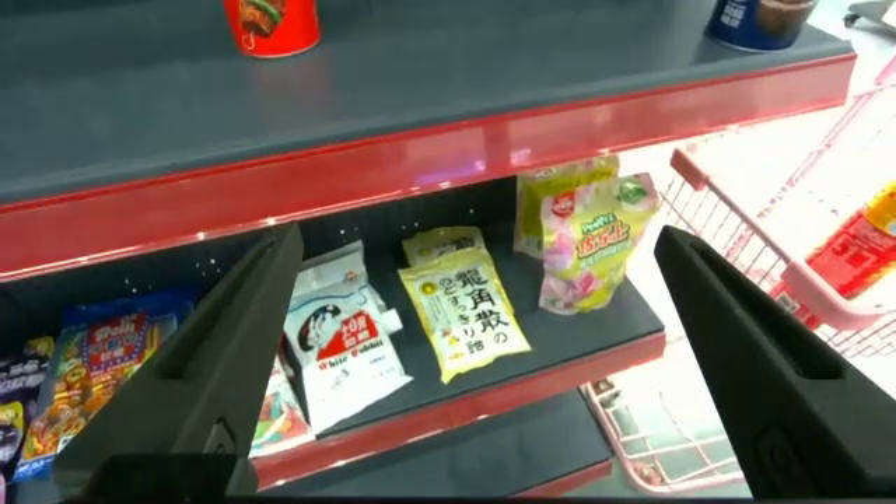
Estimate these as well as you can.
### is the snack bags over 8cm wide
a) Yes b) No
a

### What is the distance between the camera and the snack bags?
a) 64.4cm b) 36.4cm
a

